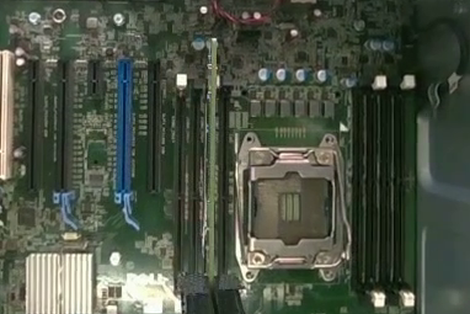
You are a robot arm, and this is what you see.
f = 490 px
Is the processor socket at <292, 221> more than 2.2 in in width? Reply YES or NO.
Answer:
YES.
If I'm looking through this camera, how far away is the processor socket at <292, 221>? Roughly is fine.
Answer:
34 cm.
